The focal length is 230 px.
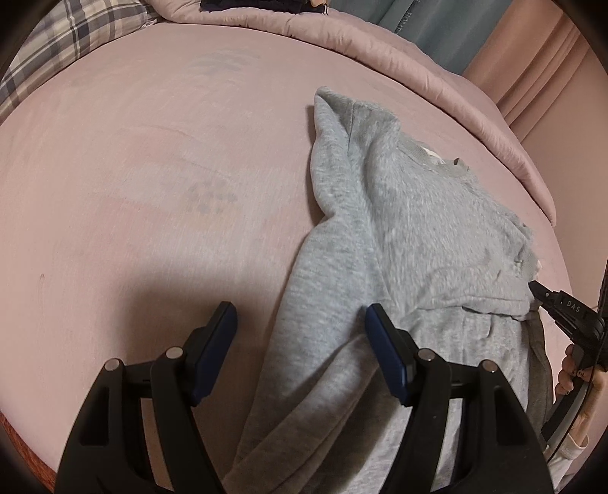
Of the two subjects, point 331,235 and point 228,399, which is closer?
point 228,399

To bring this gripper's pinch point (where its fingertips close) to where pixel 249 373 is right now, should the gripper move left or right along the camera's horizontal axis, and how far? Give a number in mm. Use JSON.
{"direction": "left", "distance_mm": 26}

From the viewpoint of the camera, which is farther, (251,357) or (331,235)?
(331,235)

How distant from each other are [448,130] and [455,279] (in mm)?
418

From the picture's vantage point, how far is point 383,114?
0.177 metres

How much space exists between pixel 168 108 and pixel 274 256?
0.178m

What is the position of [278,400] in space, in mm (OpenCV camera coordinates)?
(-11, 67, 89)

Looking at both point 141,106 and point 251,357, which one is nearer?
point 251,357

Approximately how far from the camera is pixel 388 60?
38.4 cm

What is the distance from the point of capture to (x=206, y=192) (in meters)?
0.137

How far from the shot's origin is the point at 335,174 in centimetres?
15.5

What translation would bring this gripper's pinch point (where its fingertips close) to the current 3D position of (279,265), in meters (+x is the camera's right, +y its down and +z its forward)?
(-0.013, -0.026, 0.000)

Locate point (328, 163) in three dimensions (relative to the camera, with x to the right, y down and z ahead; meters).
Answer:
(0.018, -0.061, 0.159)

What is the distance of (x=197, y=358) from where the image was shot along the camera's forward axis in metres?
0.069

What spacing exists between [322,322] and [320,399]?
0.125 feet

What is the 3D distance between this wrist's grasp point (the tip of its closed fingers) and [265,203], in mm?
71

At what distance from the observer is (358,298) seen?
0.384 ft

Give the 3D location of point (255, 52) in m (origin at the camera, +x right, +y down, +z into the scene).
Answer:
(-0.080, -0.329, 0.281)

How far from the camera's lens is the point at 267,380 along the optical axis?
94 mm

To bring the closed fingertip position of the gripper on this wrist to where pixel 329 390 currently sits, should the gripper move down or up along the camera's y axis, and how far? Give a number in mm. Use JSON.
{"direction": "down", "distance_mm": 24}

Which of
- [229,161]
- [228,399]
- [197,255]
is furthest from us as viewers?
[229,161]

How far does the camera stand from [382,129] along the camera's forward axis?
0.577 feet

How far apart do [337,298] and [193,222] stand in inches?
3.56

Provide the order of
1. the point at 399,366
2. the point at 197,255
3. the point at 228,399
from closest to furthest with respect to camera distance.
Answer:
the point at 399,366
the point at 228,399
the point at 197,255

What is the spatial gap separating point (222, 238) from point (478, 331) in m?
0.209

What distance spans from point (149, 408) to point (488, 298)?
0.236 m

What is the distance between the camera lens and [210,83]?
199 millimetres
